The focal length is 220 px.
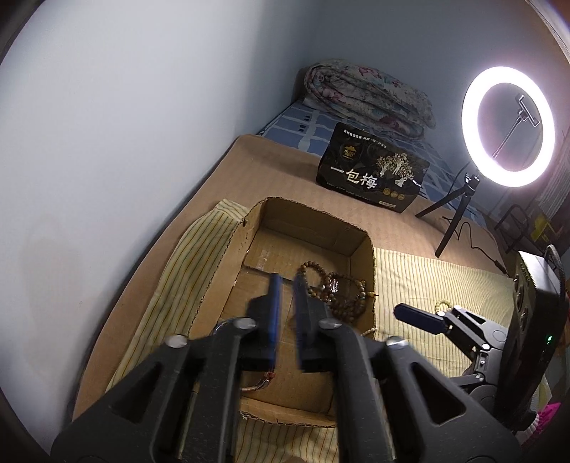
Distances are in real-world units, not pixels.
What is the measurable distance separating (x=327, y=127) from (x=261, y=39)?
507 millimetres

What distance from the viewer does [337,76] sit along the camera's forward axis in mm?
855

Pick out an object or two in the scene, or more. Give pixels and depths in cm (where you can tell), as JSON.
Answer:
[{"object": "ring light", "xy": [508, 125]}, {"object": "black pouch", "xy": [371, 171], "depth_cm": 43.6}, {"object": "wooden beads", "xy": [335, 285], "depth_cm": 29.1}]

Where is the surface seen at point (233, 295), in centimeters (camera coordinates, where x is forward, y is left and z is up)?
(25.4, 6.4, -8.6)

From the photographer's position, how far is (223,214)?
0.338 meters

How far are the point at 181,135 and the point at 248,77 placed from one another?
10.09 inches

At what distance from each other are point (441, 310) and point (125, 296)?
0.500 meters

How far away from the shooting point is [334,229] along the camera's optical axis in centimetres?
31.3

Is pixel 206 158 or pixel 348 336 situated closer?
pixel 348 336

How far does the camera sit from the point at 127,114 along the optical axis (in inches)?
6.55

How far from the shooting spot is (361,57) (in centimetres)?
103.2

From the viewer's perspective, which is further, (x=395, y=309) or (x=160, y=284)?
(x=160, y=284)

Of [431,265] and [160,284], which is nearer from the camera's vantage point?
[160,284]

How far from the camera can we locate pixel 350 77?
0.841 meters

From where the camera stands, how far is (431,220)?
0.506 metres

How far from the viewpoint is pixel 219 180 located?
40.4 centimetres

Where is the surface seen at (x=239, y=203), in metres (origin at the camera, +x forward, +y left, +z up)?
(0.375, 0.080, 0.038)

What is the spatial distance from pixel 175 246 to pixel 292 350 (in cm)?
20.8
